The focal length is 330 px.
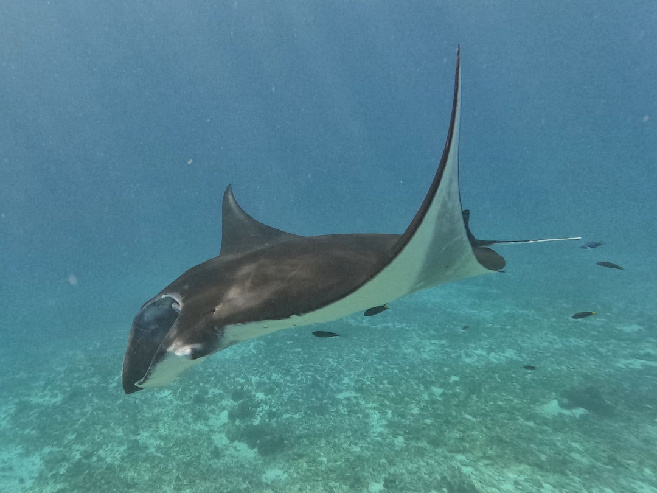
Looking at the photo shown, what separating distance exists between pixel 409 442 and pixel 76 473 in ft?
19.8

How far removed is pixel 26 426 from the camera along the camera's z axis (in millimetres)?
7781

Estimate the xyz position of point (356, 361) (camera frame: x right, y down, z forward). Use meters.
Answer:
(0.72, 2.97, 8.64)

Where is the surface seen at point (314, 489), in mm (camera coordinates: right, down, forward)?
(-208, 3687, 5055)

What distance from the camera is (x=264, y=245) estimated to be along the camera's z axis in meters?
4.52

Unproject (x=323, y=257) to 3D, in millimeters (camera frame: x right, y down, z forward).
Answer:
(-50, 102, 3199)

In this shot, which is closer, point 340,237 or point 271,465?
point 340,237

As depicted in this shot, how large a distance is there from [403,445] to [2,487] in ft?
23.6

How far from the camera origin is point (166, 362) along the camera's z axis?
248cm

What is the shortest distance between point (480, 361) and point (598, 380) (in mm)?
2384

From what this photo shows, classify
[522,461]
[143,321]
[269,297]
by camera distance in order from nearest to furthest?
[269,297] < [143,321] < [522,461]

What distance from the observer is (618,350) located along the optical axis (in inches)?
340

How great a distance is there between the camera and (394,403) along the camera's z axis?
22.9 ft

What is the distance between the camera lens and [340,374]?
320 inches

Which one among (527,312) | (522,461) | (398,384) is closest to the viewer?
(522,461)

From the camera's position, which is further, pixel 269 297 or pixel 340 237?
pixel 340 237

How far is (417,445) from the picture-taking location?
580 centimetres

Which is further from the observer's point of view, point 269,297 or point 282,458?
point 282,458

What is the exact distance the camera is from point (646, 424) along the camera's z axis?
597cm

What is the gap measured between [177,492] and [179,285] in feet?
13.2

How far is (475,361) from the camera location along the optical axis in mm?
8398

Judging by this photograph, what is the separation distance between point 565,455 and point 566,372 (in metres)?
2.93

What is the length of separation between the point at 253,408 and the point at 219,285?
5195mm
